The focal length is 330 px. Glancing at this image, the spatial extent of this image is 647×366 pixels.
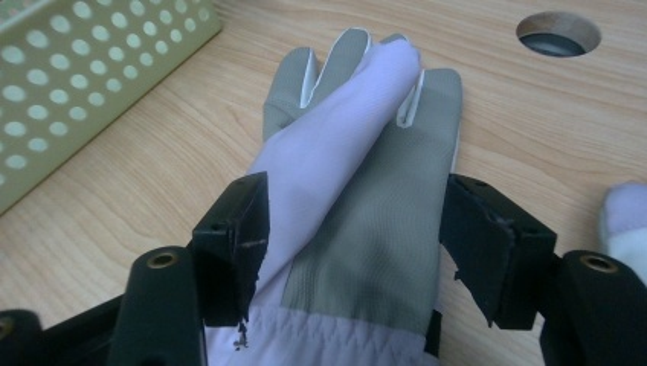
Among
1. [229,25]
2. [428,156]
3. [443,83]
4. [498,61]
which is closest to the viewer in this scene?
[428,156]

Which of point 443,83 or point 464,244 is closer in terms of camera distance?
point 464,244

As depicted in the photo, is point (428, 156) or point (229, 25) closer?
point (428, 156)

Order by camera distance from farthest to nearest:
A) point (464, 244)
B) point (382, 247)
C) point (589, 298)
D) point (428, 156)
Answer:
point (428, 156), point (382, 247), point (464, 244), point (589, 298)

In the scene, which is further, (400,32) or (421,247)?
(400,32)

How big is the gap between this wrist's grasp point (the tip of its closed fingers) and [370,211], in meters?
0.025

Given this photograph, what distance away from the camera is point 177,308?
5.3 cm

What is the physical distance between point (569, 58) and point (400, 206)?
17.3cm

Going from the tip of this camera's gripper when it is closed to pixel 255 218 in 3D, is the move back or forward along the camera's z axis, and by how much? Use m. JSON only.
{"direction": "back", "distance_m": 0.028}

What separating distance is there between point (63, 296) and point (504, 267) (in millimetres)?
210

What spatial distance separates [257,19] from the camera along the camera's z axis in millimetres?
285

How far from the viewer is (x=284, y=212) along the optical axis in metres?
0.121

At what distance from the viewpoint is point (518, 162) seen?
17.8 cm

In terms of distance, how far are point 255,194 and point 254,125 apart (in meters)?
0.144

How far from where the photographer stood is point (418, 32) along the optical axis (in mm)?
245

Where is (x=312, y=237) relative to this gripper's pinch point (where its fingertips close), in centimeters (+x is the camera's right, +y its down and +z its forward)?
(-1.3, 1.4, 1.1)

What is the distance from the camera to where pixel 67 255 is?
18.8 cm

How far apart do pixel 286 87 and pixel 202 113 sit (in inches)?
2.81

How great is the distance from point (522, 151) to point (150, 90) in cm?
25.9

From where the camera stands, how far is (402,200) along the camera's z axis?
0.139 meters

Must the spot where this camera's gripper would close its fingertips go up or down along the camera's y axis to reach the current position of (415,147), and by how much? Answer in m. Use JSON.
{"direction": "up", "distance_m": 0.024}

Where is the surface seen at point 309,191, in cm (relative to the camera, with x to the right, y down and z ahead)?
(-0.5, 0.3, 12.2)

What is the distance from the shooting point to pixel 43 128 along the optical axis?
0.206 metres

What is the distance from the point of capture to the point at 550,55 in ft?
0.719

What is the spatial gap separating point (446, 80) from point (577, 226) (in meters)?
0.100

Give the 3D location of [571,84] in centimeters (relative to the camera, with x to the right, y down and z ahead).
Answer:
(15.1, -6.0, 20.1)

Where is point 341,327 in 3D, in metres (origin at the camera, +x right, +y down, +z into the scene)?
(0.006, 0.051, 0.116)
